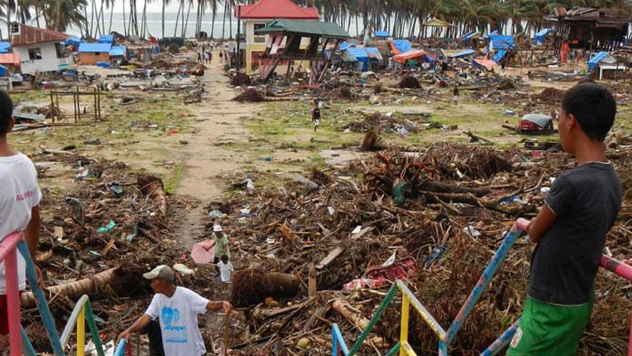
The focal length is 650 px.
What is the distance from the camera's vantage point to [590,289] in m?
2.46

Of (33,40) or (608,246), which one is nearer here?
(608,246)

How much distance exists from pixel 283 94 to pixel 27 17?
179ft

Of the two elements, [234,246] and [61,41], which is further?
[61,41]

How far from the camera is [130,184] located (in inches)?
495

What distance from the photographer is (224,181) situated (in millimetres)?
13628

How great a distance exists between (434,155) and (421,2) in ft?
239

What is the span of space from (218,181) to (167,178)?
1112 millimetres

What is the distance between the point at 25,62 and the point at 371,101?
23.0 meters

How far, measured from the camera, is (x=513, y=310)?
5.48m

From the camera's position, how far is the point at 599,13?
55434 mm

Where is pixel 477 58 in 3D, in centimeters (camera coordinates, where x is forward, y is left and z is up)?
(4694, -1146, 850)

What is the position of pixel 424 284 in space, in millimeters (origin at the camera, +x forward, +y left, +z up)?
(6103, -1012, -993)

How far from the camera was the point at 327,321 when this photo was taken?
21.1 feet

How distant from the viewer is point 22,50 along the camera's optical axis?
38.9m

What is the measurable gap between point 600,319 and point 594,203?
3361 millimetres

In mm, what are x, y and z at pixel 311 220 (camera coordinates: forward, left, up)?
(10025, 75, -660)

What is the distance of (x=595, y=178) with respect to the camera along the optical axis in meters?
2.35

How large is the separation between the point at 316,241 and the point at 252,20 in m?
39.2

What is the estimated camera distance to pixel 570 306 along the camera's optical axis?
243 cm

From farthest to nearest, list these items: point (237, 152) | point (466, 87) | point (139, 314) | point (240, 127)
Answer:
point (466, 87) > point (240, 127) > point (237, 152) > point (139, 314)

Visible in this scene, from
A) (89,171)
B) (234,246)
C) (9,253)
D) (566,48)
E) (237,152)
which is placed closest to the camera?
(9,253)

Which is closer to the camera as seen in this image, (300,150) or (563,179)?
(563,179)
